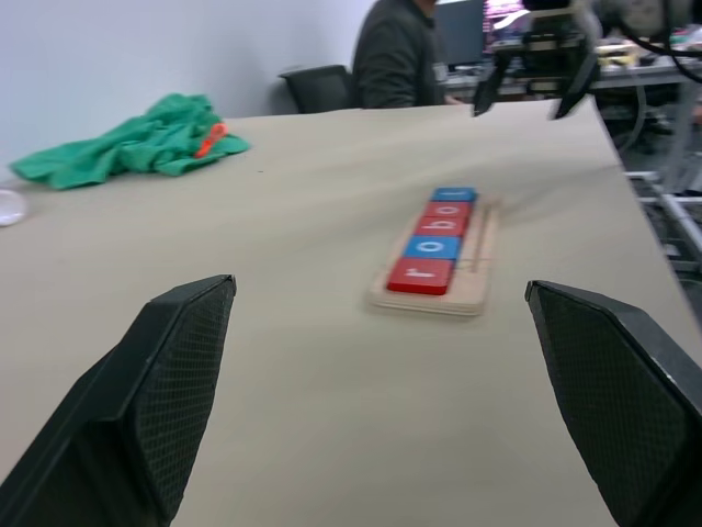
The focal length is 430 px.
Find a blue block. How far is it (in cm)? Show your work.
Location: (437, 247)
Edges: (407, 245), (460, 249)
Span in the image = sqrt((460 - 407)^2 + (249 - 245)^2) = 53 px
True span ≈ 2.9 cm
Depth = focal length * true span / span in the image = 430 * 2.9 / 53 = 23.5 cm
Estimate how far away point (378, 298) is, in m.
0.214
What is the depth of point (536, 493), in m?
0.094
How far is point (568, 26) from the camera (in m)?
0.303
